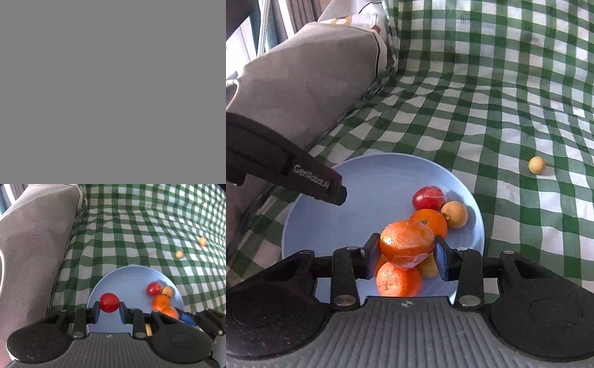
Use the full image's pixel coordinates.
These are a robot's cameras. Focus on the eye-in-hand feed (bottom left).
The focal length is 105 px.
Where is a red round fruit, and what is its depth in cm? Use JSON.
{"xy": [109, 302], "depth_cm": 13.6}
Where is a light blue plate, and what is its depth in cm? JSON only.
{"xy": [124, 281], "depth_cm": 20.4}
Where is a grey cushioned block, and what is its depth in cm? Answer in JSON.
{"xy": [30, 247], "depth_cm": 12.1}
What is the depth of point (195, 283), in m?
0.22
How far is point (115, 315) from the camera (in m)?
0.18
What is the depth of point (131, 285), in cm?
20.4
